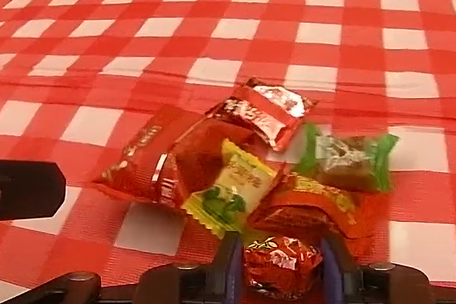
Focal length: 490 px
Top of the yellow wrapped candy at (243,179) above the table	1.8 cm
